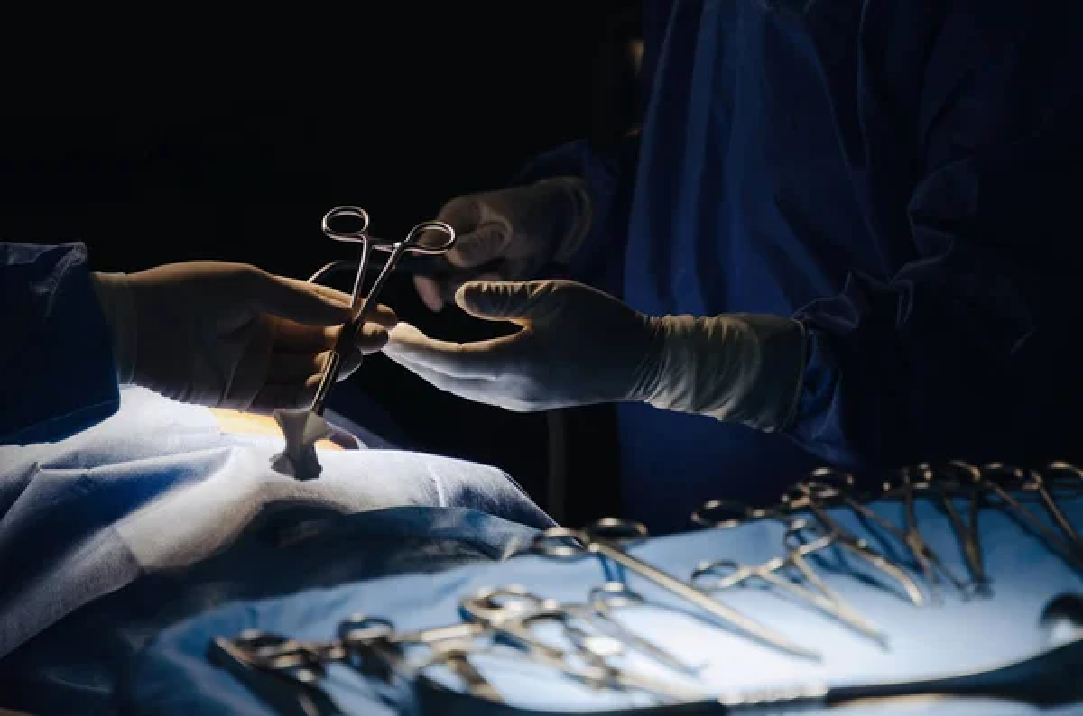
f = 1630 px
The estimated length of the latex surgical glove @ column 612, row 354 is thirty-one centimetres.
Weighing the metal surgical instrument @ column 656, row 576 against the latex surgical glove @ column 612, row 354 for camera distance, the nearer is the metal surgical instrument.
